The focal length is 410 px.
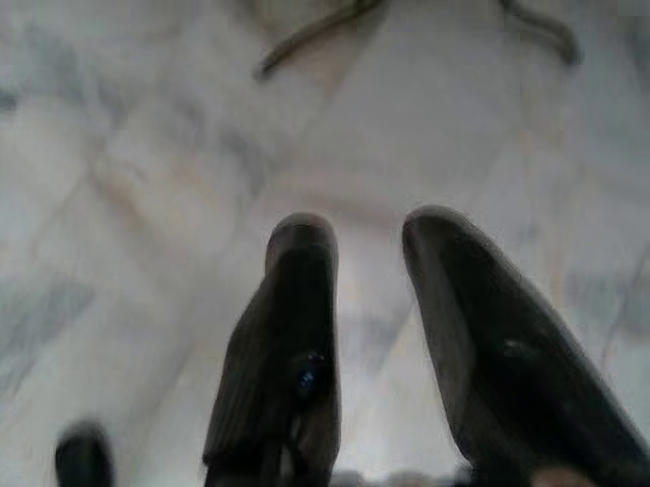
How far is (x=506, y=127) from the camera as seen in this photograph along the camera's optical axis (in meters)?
0.82

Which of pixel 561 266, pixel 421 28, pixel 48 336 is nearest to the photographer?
pixel 48 336

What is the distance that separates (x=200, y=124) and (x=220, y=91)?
0.08m

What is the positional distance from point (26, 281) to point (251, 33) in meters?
0.61

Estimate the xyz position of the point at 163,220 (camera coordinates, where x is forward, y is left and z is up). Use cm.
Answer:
(68.6, 27.6, 3.1)

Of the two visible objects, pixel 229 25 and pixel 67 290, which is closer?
pixel 67 290

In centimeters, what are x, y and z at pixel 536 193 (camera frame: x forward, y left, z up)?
(79.7, -40.4, 8.9)

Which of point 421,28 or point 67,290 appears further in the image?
point 421,28

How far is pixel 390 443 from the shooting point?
2.040 feet

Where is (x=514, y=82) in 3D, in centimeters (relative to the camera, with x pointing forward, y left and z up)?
(84.2, -38.2, 32.1)

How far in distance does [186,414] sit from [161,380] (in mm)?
63

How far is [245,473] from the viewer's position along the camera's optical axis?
0.221 feet

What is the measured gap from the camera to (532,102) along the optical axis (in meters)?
0.83

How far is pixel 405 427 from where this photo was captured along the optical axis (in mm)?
630

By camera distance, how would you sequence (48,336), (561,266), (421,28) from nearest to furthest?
(48,336) < (561,266) < (421,28)

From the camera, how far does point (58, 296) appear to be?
2.119 ft

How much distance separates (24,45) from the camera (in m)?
0.81

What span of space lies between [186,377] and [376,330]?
1.002 feet

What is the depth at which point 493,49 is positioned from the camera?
0.86m

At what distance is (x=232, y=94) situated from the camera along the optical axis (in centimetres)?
79.2

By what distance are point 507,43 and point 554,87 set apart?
134 mm

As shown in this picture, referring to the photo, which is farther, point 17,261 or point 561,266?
point 561,266

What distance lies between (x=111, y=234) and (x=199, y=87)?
1.076ft
